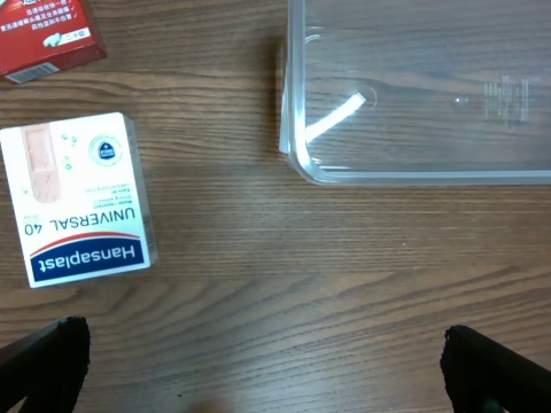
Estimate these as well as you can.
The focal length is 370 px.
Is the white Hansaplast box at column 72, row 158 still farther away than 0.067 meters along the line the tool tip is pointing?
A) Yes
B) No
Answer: A
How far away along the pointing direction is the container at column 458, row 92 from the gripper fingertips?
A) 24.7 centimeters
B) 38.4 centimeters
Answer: A
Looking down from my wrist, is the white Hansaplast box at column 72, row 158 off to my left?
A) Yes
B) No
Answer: A
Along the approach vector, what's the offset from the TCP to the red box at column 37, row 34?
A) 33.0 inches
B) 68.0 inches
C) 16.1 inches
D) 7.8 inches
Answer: D
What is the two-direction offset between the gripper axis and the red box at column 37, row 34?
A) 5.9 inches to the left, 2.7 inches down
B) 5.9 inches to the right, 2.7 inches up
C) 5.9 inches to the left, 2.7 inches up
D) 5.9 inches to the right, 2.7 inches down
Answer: C
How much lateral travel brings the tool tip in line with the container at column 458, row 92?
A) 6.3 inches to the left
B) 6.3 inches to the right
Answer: B
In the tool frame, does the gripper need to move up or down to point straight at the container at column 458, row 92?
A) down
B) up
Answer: B
